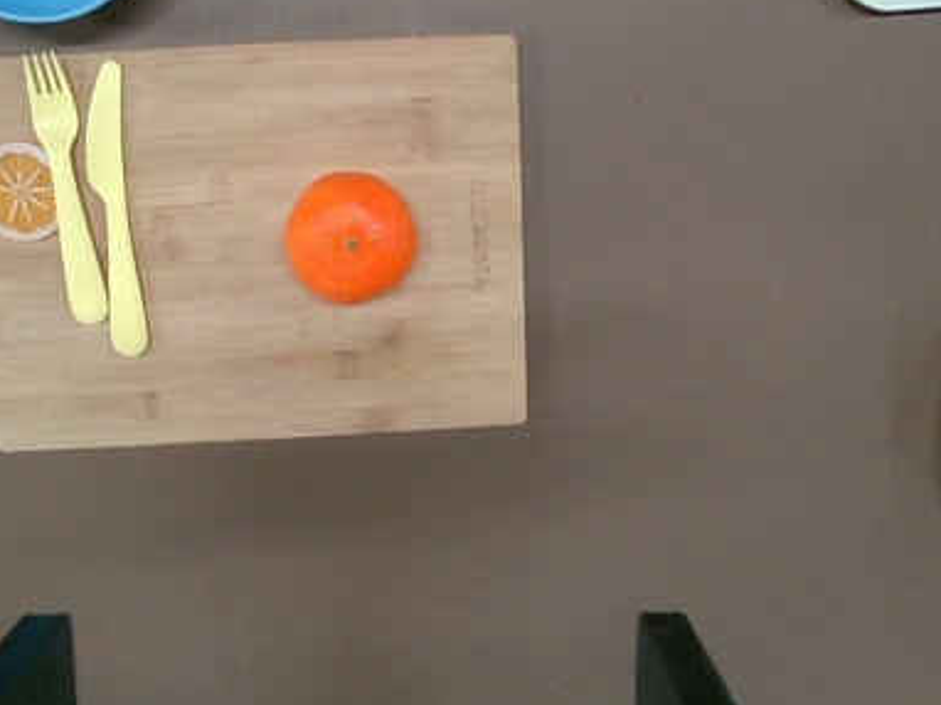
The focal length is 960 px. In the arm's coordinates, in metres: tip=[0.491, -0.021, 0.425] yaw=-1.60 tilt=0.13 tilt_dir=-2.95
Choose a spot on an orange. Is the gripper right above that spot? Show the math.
Orange: at (351, 232)
Where the gripper would land: (380, 245)
Offset right in the picture ≈ -0.016 m
Offset up in the picture ≈ 0.008 m
Picture right, in the arm's axes = (cos(yaw), sin(yaw)) = (cos(-1.60), sin(-1.60)) = (-0.029, -1.000)
Picture up, in the arm's axes = (-sin(yaw), cos(yaw)) = (1.000, -0.029)
Move = offset right × picture right + offset up × picture up = -0.016 × (-0.029, -1.000) + 0.008 × (1.000, -0.029) = (0.008, 0.016) m
New position = tip + move = (0.491, -0.021) + (0.008, 0.016) = (0.499, -0.005) m
Length of the move = √(0.008² + 0.016²) = 0.018 m
Lined up (within 0.02 m)? 0.018 < 0.02, so yes
